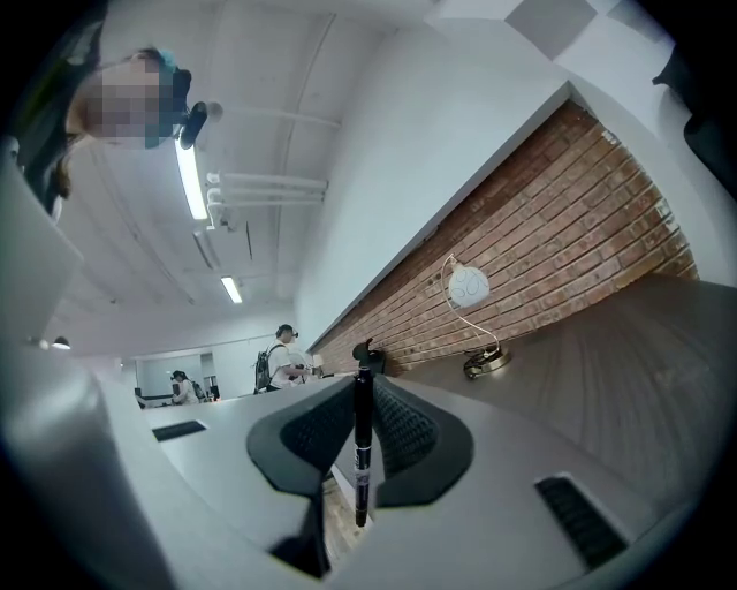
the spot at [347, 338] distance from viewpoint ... 222.8 centimeters
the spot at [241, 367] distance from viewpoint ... 369.4 centimeters
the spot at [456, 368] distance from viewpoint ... 64.7 centimeters
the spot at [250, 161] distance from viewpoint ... 157.7 centimeters
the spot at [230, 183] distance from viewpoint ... 137.0 centimeters
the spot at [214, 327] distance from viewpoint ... 376.7 centimeters
